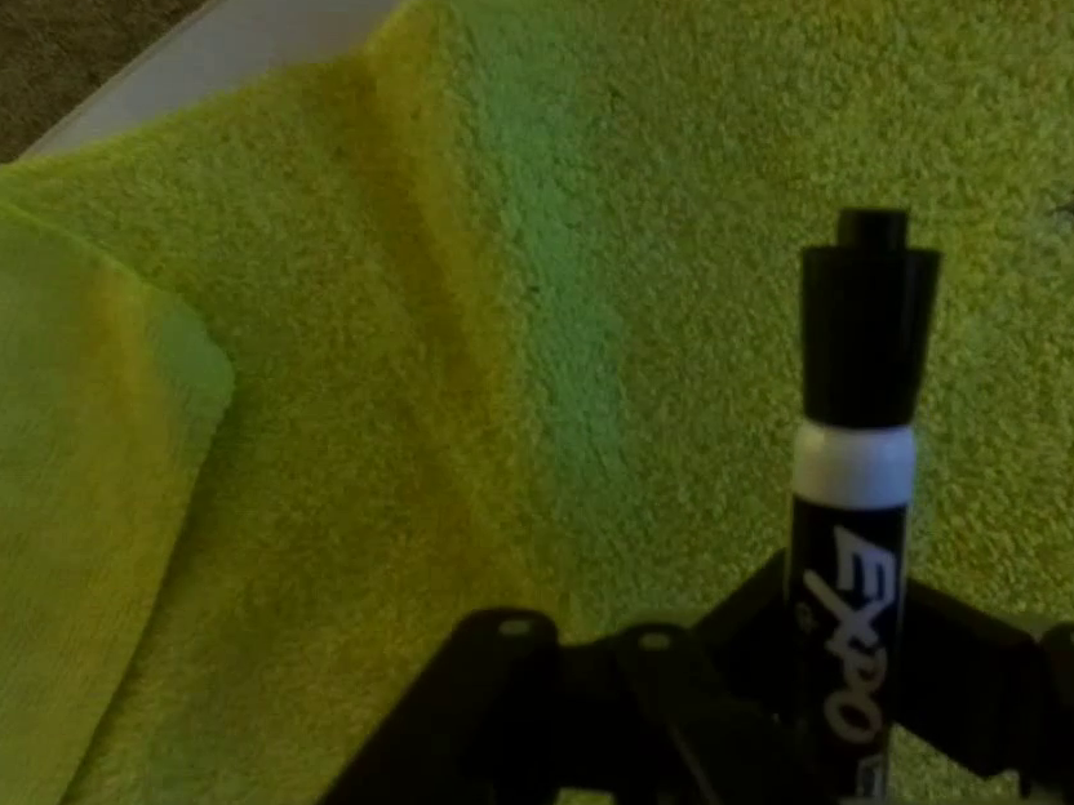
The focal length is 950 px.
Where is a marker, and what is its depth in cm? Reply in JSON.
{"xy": [870, 276], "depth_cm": 12.1}
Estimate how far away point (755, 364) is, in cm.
18.7
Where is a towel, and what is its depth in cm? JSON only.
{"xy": [467, 227], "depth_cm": 19.1}
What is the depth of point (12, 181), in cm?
21.0
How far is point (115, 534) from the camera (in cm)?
21.7
